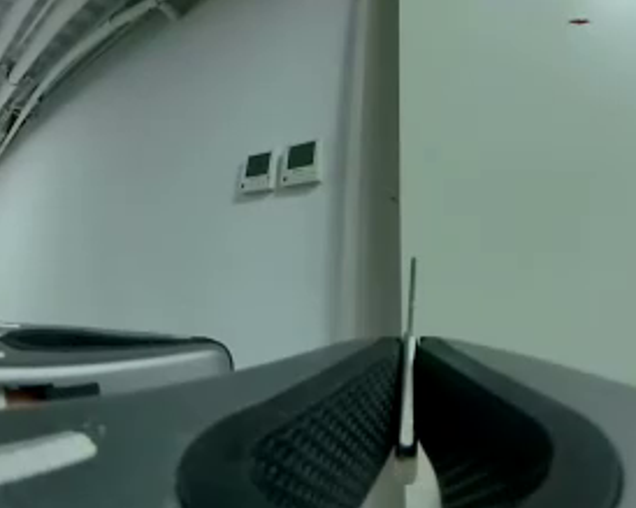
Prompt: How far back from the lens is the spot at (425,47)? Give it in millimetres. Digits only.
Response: 424

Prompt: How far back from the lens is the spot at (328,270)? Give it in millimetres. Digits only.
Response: 574

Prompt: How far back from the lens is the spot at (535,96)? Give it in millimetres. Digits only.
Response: 341

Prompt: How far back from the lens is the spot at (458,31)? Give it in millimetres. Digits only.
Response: 400

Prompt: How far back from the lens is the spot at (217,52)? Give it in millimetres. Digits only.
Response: 884

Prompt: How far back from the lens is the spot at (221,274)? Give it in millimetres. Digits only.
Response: 722

